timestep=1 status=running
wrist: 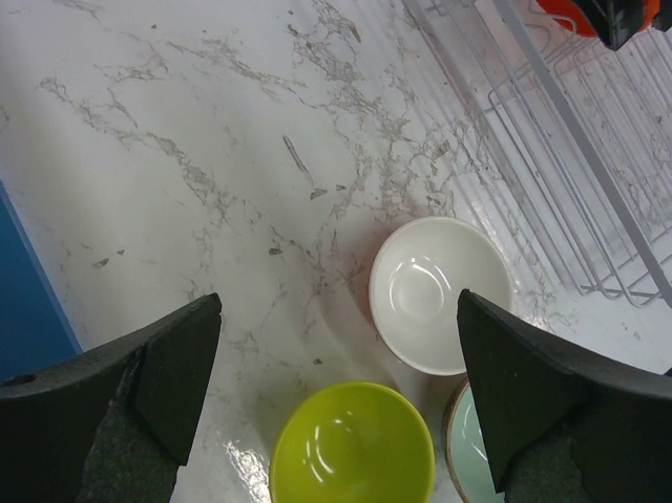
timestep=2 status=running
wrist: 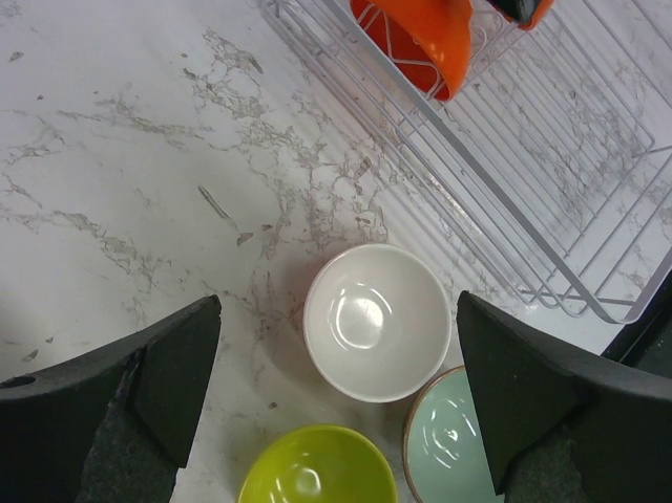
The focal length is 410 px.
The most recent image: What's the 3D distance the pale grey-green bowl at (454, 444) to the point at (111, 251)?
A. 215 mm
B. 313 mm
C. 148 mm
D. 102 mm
B. 313 mm
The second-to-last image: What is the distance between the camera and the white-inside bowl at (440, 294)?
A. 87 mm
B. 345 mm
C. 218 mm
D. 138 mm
B. 345 mm
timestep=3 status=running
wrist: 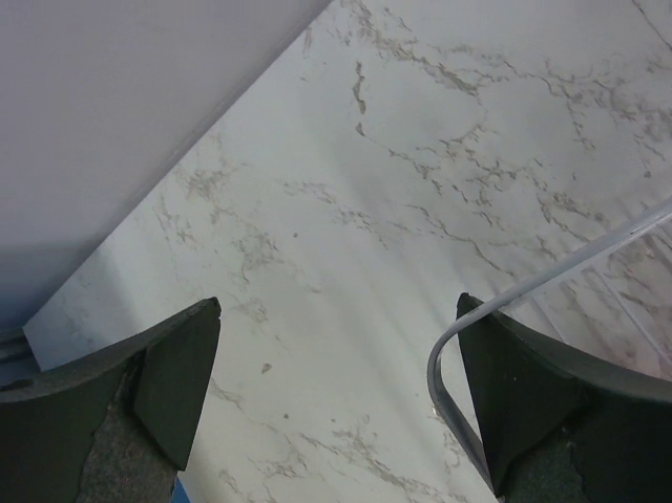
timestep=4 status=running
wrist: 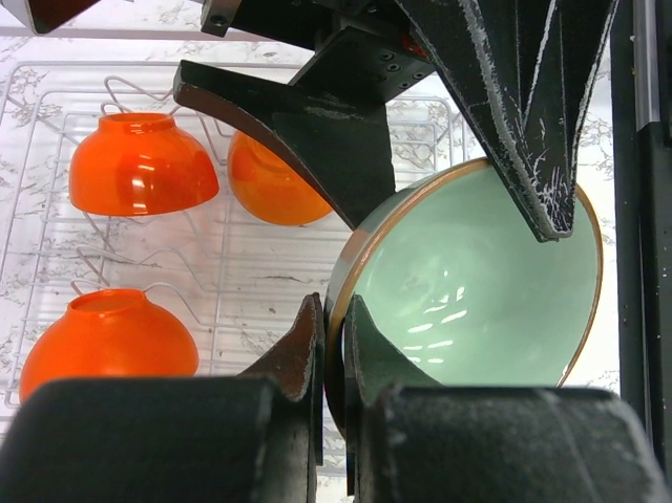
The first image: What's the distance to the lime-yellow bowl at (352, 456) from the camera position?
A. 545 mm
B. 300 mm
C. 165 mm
B. 300 mm
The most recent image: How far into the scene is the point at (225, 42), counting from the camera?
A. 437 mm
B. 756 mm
A. 437 mm
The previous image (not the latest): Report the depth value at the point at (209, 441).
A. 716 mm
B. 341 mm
B. 341 mm
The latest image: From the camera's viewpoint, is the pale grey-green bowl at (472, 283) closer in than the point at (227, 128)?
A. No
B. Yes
B. Yes
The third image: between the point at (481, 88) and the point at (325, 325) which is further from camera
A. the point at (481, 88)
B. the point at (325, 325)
B. the point at (325, 325)
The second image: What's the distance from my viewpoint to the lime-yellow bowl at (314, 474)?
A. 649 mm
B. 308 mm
B. 308 mm
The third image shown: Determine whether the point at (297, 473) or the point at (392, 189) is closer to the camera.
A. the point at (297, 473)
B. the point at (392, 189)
B. the point at (392, 189)
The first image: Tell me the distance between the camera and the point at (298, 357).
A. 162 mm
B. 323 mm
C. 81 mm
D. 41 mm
B. 323 mm
